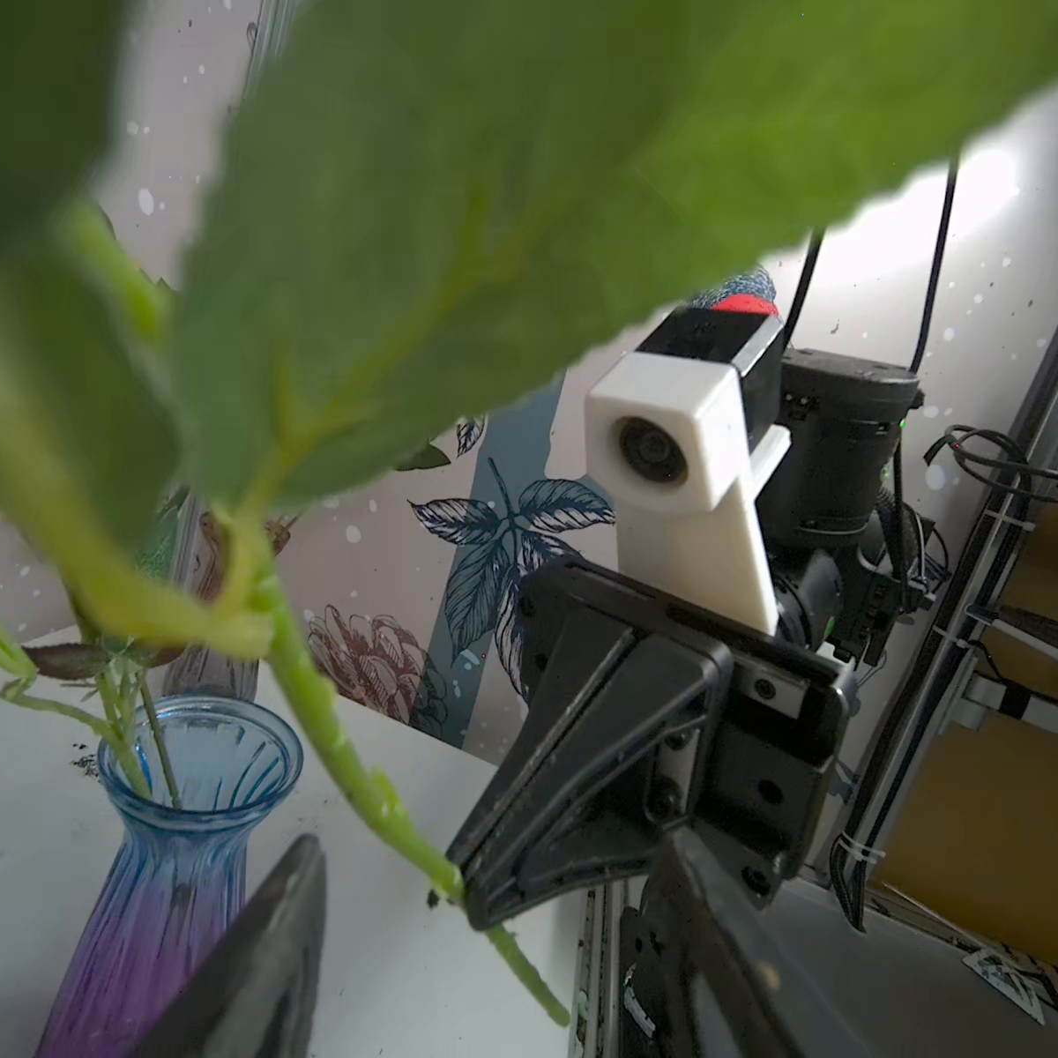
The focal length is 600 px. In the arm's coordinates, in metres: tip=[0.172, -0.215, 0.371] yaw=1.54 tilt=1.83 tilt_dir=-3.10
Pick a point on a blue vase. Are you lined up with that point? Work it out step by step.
Blue vase: pixel (173, 894)
Spot straight below the gripper: below the picture
Error right in the picture ≈ -0.108 m
Error up in the picture ≈ 0.182 m
Picture right, in the arm's axes = (cos(yaw), sin(yaw)) = (cos(1.54), sin(1.54)) = (0.031, 1.000)
Picture up, in the arm's axes = (-sin(yaw), cos(yaw)) = (-1.000, 0.031)
Move = error right × picture right + error up × picture up = -0.108 × (0.031, 1.000) + 0.182 × (-1.000, 0.031) = (-0.185, -0.102) m
New position = tip + move = (0.172, -0.215) + (-0.185, -0.102) = (-0.013, -0.317) m
Distance to move = √((-0.185)² + (-0.102)²) = 0.211 m
Lined up (within 0.02 m)? 0.211 ≥ 0.02, so no
